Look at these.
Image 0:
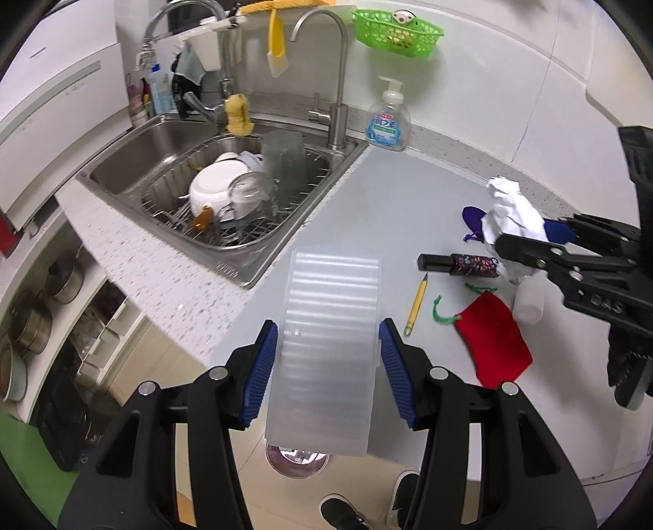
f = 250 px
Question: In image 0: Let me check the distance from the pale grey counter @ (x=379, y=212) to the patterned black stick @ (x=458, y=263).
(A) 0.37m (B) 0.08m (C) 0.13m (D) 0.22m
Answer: (C)

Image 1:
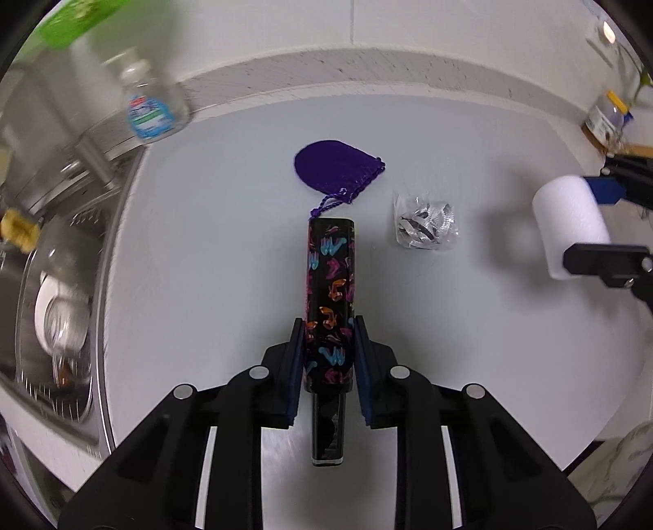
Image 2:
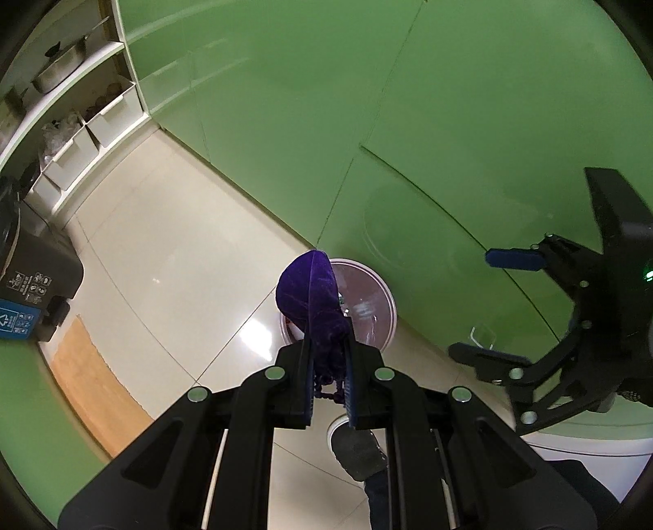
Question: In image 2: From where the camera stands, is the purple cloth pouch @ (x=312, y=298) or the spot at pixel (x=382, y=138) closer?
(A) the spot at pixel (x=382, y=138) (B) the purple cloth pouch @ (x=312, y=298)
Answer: (B)

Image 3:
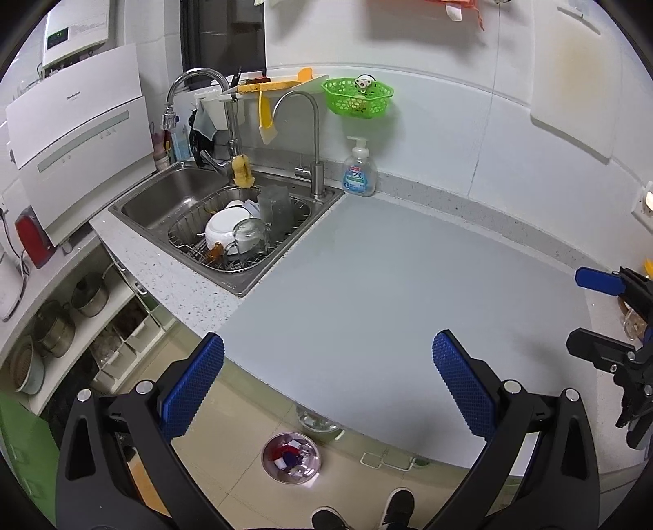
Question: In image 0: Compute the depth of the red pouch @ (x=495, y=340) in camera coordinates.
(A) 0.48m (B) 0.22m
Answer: (B)

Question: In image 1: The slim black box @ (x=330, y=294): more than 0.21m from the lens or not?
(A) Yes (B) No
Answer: (B)

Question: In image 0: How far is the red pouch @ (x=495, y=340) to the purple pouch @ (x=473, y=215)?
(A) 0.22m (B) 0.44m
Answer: (A)

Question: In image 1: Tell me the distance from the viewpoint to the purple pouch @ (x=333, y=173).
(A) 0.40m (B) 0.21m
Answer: (B)

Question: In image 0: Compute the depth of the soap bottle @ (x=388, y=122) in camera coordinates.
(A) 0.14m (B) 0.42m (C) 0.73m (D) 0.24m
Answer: (B)

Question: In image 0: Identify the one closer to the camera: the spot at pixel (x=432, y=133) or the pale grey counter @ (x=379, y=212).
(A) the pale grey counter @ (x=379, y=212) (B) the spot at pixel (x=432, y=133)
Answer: (A)

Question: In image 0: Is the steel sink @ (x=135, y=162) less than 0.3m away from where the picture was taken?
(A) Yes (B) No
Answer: (B)

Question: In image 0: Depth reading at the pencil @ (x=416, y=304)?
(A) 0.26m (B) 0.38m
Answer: (A)

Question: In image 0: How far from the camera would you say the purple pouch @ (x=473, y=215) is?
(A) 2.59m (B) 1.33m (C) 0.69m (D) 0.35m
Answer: (D)

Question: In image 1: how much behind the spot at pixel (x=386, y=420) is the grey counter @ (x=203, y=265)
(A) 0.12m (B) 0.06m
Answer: (A)

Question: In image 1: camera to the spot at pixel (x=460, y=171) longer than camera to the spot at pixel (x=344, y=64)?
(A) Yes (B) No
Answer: (B)

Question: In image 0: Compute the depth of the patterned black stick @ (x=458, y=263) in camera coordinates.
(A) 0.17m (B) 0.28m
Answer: (B)

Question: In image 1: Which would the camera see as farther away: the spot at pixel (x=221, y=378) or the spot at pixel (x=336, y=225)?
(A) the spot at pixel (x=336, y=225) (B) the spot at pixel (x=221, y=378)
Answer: (B)

